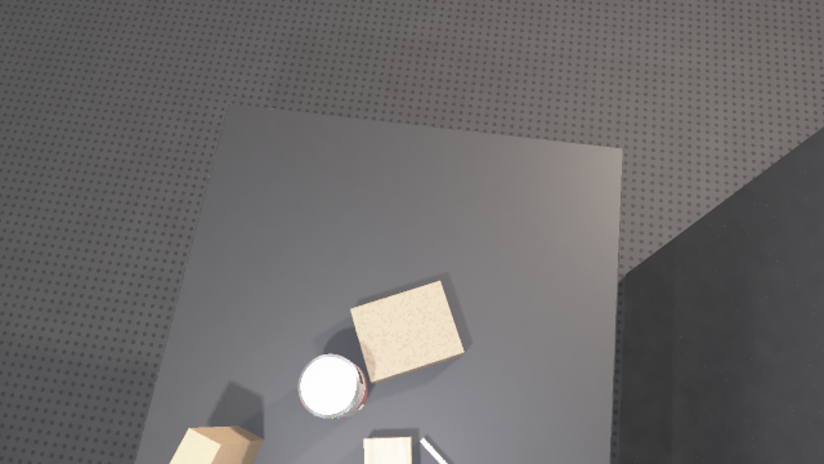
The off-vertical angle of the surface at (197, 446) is 90 degrees.
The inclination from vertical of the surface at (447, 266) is 90 degrees.
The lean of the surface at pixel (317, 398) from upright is 90 degrees.
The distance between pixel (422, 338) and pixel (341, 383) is 13 cm.
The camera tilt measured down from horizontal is 73 degrees.
